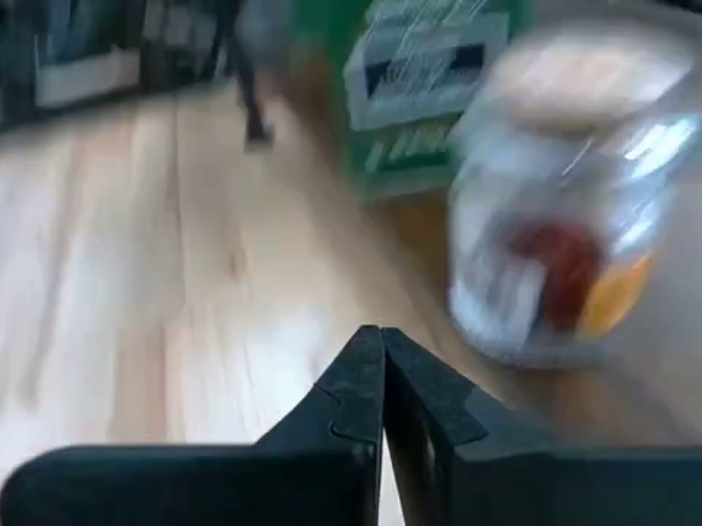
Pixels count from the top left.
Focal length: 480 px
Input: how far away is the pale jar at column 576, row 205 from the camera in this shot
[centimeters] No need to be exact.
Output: Somewhere near 9 centimeters.
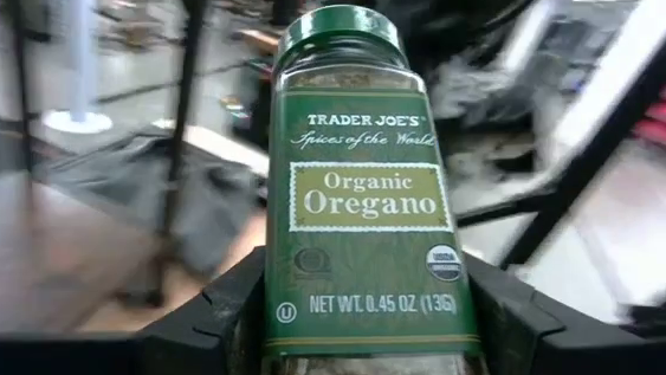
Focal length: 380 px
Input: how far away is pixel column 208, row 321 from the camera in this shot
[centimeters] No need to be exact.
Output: Somewhere near 6 centimeters.
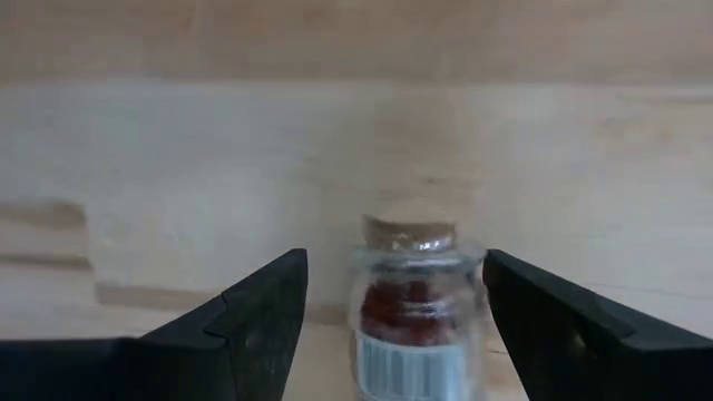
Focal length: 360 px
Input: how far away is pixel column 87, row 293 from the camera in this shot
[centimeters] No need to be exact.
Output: Somewhere near 15 centimeters.
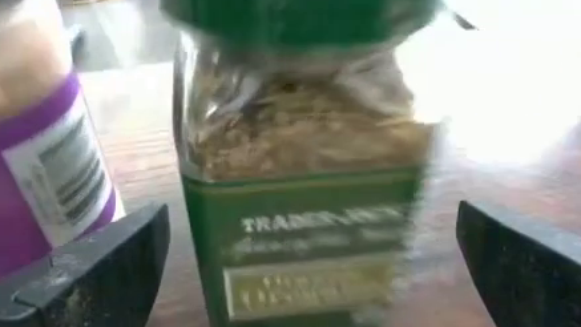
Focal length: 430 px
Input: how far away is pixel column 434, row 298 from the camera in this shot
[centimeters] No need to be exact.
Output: Somewhere near 14 centimeters.
